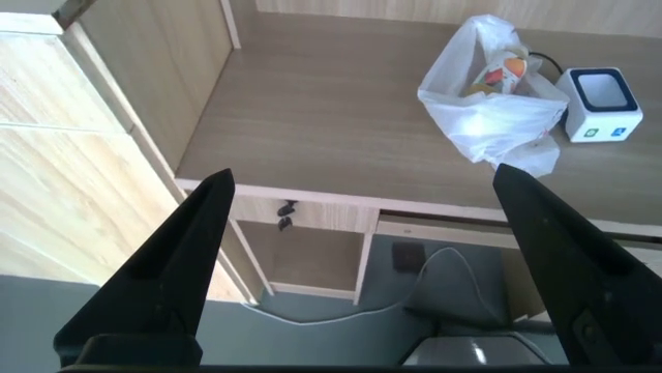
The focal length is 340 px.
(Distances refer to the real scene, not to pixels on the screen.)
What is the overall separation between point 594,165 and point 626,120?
0.266 ft

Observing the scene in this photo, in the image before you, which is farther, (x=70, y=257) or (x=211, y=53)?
(x=70, y=257)

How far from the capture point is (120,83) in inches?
14.59

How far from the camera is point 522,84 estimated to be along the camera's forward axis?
574mm

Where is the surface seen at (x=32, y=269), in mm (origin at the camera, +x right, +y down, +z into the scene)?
(-927, 236, 1045)

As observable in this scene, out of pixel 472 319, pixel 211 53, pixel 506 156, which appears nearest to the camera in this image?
pixel 506 156

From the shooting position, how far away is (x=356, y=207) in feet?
1.805

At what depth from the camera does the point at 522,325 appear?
105.6cm

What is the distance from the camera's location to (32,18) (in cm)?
28.7

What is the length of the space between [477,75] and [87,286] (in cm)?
137.6

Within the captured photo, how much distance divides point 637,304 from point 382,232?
1.796ft

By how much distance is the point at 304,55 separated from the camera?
0.675 metres

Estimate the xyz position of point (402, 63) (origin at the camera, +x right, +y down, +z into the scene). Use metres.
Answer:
(0.141, -0.255, 0.667)

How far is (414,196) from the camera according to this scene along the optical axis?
0.495 meters

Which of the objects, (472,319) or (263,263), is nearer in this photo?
(263,263)

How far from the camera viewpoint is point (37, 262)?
3.093ft

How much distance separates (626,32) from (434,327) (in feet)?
2.917

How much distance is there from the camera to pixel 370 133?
562 mm

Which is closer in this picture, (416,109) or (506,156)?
(506,156)

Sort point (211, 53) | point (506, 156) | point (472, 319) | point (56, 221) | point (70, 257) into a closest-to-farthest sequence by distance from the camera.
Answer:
point (506, 156) < point (211, 53) < point (56, 221) < point (70, 257) < point (472, 319)

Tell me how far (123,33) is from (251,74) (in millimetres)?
284

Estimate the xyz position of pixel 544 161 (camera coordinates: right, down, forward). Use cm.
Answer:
(30.6, -4.6, 48.5)

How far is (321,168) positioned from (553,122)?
329mm
